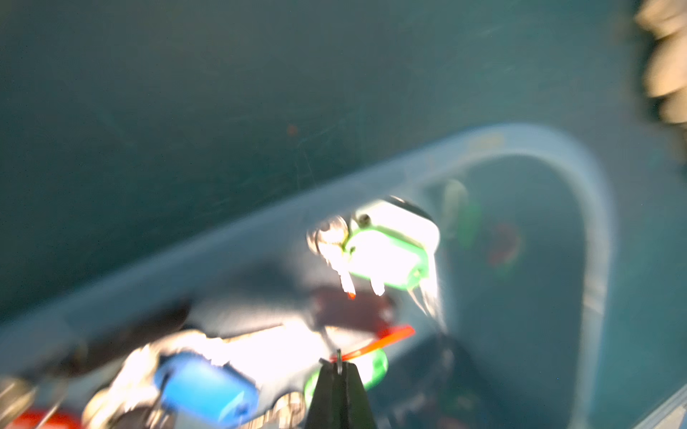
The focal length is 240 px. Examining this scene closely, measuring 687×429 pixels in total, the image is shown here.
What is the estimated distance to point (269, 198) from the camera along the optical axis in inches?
3.89

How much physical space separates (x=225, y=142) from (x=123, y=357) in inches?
3.49

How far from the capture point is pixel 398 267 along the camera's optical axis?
0.407 ft

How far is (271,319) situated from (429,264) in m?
0.086

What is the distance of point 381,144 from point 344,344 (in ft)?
0.322

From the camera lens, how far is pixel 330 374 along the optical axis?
0.278 ft

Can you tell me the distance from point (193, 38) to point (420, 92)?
90 mm

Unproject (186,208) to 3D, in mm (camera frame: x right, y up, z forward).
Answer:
(-58, 6, 90)

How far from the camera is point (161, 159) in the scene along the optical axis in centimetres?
8.4

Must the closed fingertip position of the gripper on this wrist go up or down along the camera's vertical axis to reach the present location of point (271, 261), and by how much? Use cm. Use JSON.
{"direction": "up", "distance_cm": 3.6}

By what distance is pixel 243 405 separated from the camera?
118mm

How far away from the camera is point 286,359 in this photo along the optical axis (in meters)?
0.121

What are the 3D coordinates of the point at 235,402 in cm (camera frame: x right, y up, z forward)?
(-5.0, -8.0, 11.6)

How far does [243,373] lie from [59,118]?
11.2cm

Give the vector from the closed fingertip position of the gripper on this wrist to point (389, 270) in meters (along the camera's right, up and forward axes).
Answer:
(0.025, 0.029, 0.028)

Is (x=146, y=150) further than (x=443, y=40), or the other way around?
(x=443, y=40)

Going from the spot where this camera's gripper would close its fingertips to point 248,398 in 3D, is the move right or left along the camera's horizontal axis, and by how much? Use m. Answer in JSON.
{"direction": "left", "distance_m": 0.045}

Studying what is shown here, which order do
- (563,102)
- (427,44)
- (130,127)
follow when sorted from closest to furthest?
(130,127)
(427,44)
(563,102)

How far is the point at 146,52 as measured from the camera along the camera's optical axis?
75mm

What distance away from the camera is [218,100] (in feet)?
0.278

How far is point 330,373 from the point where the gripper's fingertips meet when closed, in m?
0.012

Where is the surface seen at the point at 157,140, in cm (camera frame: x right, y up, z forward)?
(-6.3, 2.7, 8.2)

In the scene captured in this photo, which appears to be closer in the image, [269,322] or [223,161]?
[223,161]

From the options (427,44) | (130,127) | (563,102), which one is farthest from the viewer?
(563,102)

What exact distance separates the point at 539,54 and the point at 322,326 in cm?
17.1

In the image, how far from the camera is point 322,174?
103mm
